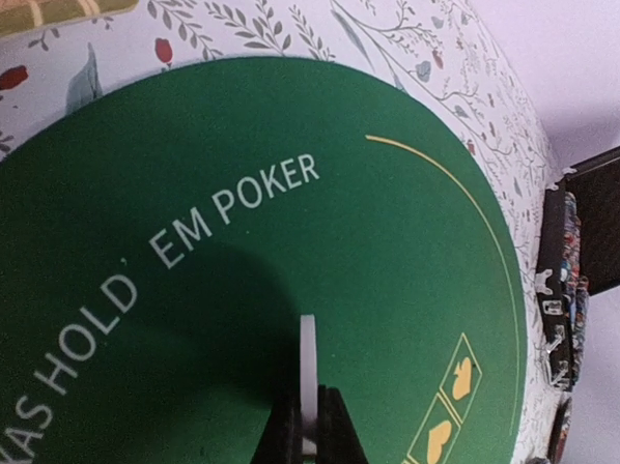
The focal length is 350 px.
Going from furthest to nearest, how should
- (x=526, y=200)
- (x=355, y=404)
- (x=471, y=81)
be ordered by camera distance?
1. (x=526, y=200)
2. (x=471, y=81)
3. (x=355, y=404)

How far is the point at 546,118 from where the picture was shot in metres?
0.505

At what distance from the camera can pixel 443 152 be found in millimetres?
212

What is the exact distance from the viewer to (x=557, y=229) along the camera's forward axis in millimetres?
386

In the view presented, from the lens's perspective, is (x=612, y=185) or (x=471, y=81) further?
(x=612, y=185)

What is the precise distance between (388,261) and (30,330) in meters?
0.142

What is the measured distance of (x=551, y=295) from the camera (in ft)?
1.140

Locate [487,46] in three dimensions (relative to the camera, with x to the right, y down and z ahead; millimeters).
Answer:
(215, -223, 348)

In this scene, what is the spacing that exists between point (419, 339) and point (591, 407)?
808mm

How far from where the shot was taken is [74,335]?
7.5 centimetres

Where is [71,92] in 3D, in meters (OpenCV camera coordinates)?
(-0.068, -0.039, 0.079)

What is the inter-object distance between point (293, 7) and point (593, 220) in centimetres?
58.7

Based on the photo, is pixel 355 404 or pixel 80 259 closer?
pixel 80 259

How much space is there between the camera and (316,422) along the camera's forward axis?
7.6 centimetres

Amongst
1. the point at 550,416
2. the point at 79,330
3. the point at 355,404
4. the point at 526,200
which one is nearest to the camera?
the point at 79,330

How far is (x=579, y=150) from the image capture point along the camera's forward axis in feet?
1.835

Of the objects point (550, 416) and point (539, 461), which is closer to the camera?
point (539, 461)

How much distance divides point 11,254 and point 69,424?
47mm

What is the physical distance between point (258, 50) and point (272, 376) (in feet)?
0.399

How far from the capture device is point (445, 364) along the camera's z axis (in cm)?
19.2

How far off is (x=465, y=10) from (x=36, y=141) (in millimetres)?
410

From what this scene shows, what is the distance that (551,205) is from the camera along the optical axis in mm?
423

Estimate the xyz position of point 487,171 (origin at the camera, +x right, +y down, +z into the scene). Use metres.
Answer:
(0.152, -0.051, 0.273)
